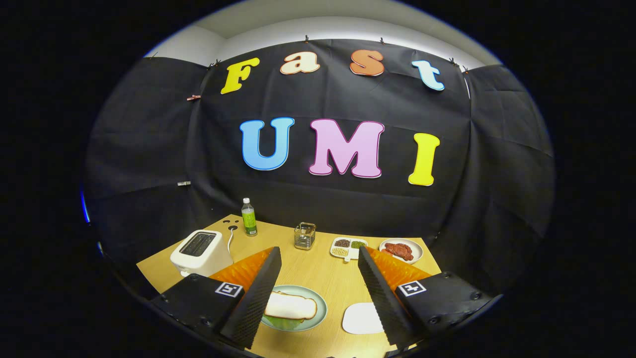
**What is the depth value of the plate near column 320, row 303? A rough figure will do.**
34 cm

**Depth to pixel column 286, row 156, please. A rough figure will do.**
81 cm

**Could you estimate how far pixel column 244, row 273 is from the camera? A rough figure will do.**
9 cm

**At what distance from the camera does the toaster near column 200, row 253 appear? A rough figure will do.**
31 cm

**how far the toaster near column 200, row 253 from the plate near column 320, row 303
A rough figure will do.**
36 cm

**Would you say pixel column 298, row 80 lies more than 30 cm from where the camera is?**
Yes

**What's the range from the camera to pixel column 354, row 236? A rough figure will do.**
76 cm

